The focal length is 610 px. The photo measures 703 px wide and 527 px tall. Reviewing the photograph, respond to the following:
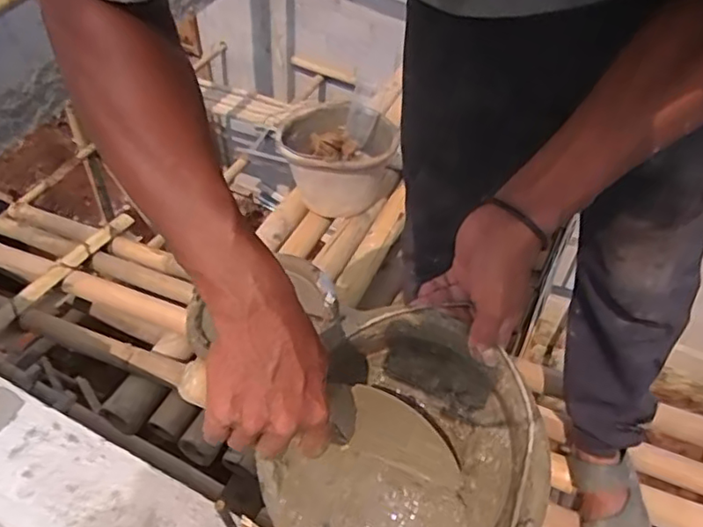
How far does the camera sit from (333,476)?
1.844 ft

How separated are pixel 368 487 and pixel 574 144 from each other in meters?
0.34

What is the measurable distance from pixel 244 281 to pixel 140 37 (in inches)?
6.35

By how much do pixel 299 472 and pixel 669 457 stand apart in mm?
789

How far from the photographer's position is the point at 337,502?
0.55m

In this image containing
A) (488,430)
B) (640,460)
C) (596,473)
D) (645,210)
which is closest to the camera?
(488,430)

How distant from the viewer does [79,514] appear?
0.64 m

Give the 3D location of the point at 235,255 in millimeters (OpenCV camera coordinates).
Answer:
(-73, -5, 380)

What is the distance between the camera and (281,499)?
22.05 inches

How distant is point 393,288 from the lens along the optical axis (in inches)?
63.31

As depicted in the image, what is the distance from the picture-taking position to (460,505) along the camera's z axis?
0.54 meters

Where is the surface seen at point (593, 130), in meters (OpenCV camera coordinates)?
(0.172, -0.094, 0.432)

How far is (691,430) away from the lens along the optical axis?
1077 millimetres

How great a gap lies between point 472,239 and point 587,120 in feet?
0.39

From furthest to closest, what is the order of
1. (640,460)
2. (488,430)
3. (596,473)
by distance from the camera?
(640,460) → (596,473) → (488,430)

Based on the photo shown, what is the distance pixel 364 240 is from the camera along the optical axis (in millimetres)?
1535

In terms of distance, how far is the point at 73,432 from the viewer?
0.69m

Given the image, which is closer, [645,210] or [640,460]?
[645,210]

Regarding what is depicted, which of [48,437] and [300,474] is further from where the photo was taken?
[48,437]

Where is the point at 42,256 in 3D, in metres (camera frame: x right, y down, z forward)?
(-0.684, -0.016, 1.347)

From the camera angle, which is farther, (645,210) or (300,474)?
(645,210)

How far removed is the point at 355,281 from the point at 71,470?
86.8 cm
